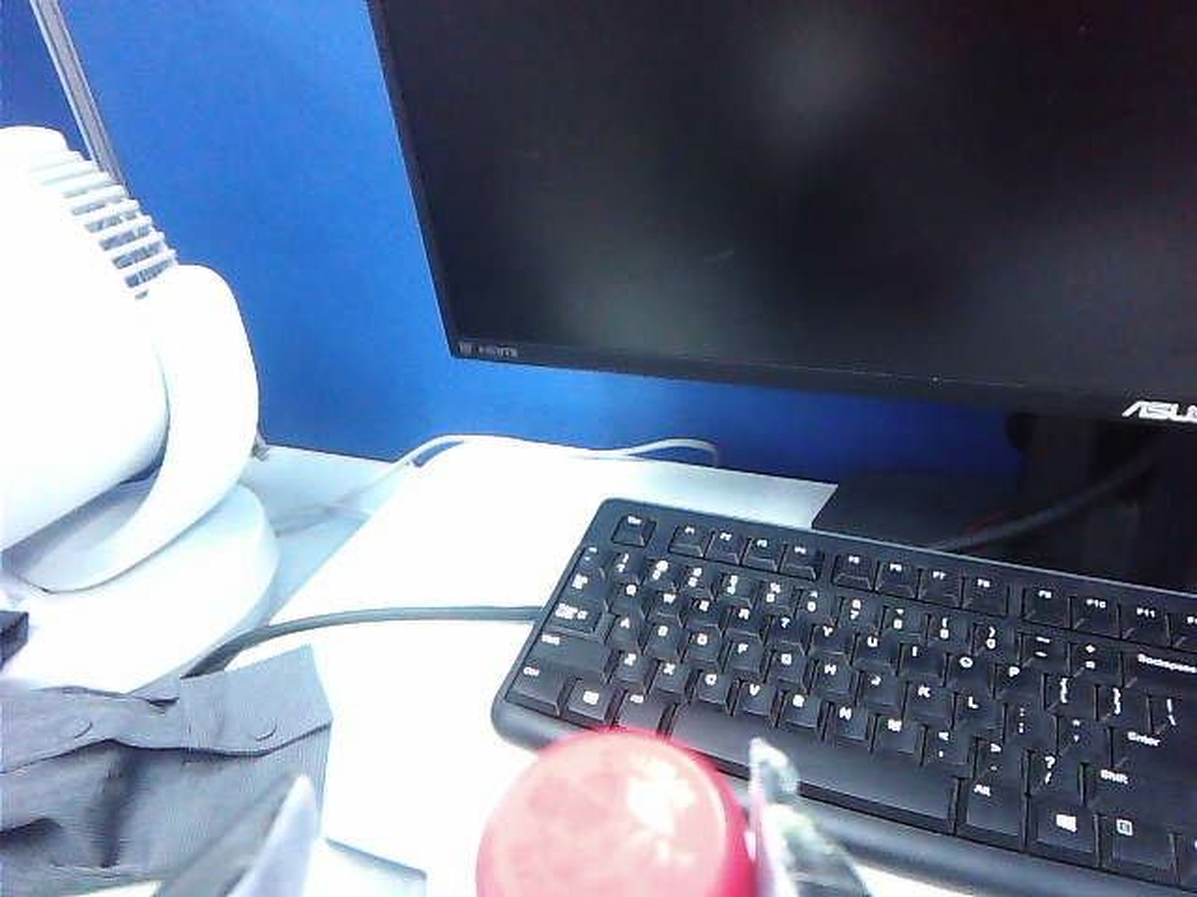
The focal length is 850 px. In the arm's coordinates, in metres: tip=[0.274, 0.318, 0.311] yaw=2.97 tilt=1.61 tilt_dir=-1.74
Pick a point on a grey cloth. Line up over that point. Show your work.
Grey cloth: pixel (148, 748)
Going straight down, the gripper lands at: (530, 776)
Gap right in the picture ≈ -0.219 m
Gap up in the picture ≈ 0.186 m
Picture right, in the arm's axes = (cos(yaw), sin(yaw)) = (cos(2.97), sin(2.97)) = (-0.985, 0.171)
Picture up, in the arm's axes = (-sin(yaw), cos(yaw)) = (-0.171, -0.985)
Move = gap right * picture right + gap up * picture up = -0.219 * (-0.985, 0.171) + 0.186 * (-0.171, -0.985) = (0.184, -0.221) m
Goal = tip + move = (0.274, 0.318) + (0.184, -0.221) = (0.458, 0.097) m
Distance to move = sqrt(0.184^2 + (-0.221)^2) = 0.288 m
Already lined up (within 0.02 m)? 0.288 >= 0.02, so no
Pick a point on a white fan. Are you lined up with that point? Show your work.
White fan: pixel (115, 412)
Going straight down, the gripper lands at: (530, 776)
Gap right in the picture ≈ -0.263 m
Gap up in the picture ≈ 0.316 m
Picture right, in the arm's axes = (cos(yaw), sin(yaw)) = (cos(2.97), sin(2.97)) = (-0.985, 0.171)
Picture up, in the arm's axes = (-sin(yaw), cos(yaw)) = (-0.171, -0.985)
Move = gap right * picture right + gap up * picture up = -0.263 * (-0.985, 0.171) + 0.316 * (-0.171, -0.985) = (0.205, -0.356) m
Goal = tip + move = (0.274, 0.318) + (0.205, -0.356) = (0.479, -0.038) m
Distance to move = sqrt(0.205^2 + (-0.356)^2) = 0.411 m
Lined up (within 0.02 m)? 0.411 >= 0.02, so no
